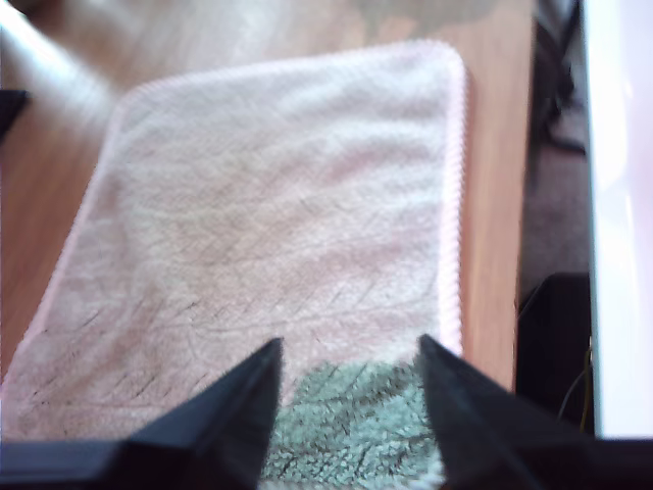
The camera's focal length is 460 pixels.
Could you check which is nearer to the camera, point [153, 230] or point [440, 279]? Point [440, 279]
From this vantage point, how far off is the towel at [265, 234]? 279 mm
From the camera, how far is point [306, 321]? 244 mm
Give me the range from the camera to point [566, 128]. 1063 mm
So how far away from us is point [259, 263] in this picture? 270 mm
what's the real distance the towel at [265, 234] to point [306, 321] 65 mm
